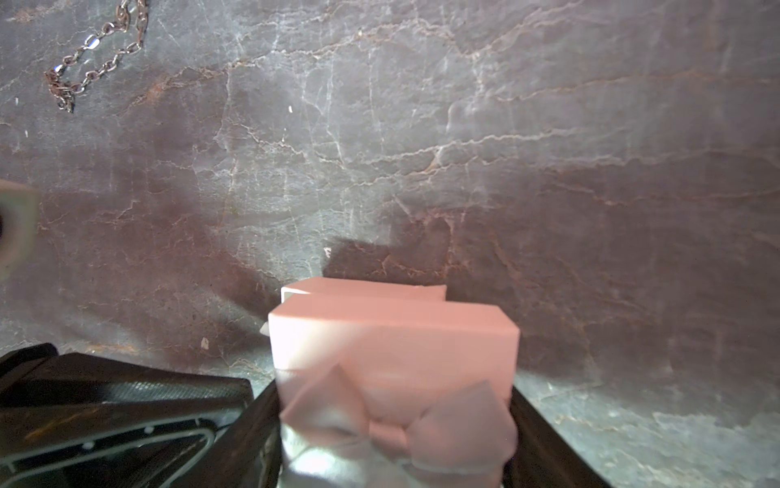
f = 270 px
Q1. What two moves in the plane perpendicular to the gripper's axis would put the TCP in line with the white lid near (393, 337) (millimetres)? Just the number. Positive means right and up.
A1. (+2, +30)

